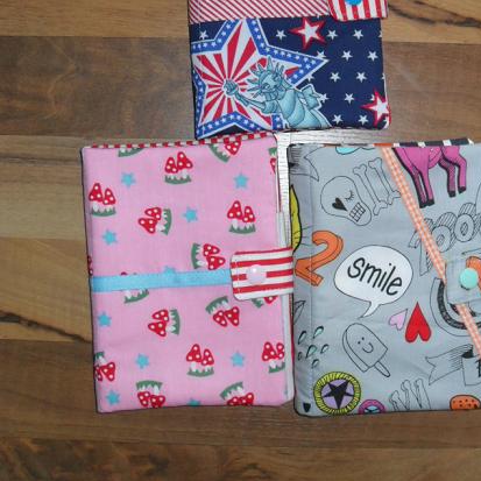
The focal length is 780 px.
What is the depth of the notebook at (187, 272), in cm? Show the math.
Opposite edges: (187, 143), (187, 405)
Physical span ≈ 16.6 cm
Apparent span = 405 - 143 = 262 px
Distance from the camera = focal length · physical span / apparent span = 780 · 16.6 / 262 = 49.4 cm
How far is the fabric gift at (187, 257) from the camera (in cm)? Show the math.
Opposite edges: (187, 143), (187, 406)
Physical span ≈ 16.6 cm
Apparent span = 406 - 143 = 263 px
Distance from the camera = focal length · physical span / apparent span = 780 · 16.6 / 263 = 49.2 cm
